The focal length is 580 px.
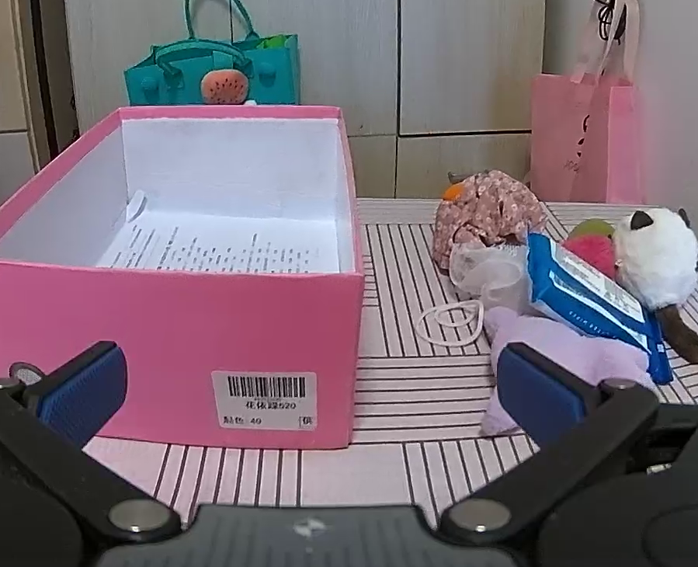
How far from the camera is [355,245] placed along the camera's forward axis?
28.3 centimetres

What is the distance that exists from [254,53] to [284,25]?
0.20 metres

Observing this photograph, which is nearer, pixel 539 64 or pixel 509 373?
pixel 509 373

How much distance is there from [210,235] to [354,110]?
80.0cm

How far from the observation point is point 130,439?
0.30 metres

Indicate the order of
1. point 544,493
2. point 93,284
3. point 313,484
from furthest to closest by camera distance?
point 313,484 > point 93,284 > point 544,493

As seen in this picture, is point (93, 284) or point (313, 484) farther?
point (313, 484)

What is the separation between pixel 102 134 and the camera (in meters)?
0.44

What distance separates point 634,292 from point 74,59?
1131 millimetres

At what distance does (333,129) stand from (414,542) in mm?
463

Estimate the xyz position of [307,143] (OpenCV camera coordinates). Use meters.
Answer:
(-0.036, -0.123, 0.498)

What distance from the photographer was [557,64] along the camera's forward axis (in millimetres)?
1185

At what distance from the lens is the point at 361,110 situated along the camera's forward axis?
1221 millimetres

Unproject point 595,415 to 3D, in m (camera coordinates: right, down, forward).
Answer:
(0.040, 0.022, 0.086)

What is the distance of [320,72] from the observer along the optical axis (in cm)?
116.4

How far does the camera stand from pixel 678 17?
71.4 centimetres

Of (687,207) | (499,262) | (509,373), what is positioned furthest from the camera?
(687,207)

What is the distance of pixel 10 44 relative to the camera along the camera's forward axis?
1101 millimetres

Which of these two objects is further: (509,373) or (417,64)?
(417,64)

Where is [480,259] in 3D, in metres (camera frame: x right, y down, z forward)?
(0.095, -0.016, 0.409)

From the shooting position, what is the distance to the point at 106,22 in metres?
1.03

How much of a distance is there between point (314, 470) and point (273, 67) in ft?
2.71

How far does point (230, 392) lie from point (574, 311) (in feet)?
0.71
